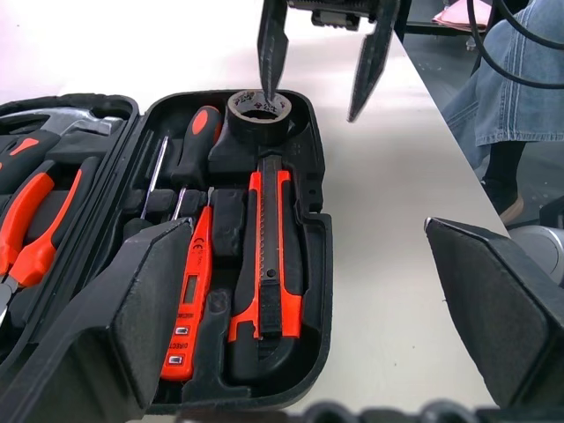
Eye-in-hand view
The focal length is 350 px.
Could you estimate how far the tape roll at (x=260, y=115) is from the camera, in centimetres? 27.8 centimetres
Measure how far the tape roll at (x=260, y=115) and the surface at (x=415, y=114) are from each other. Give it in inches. 5.8 inches
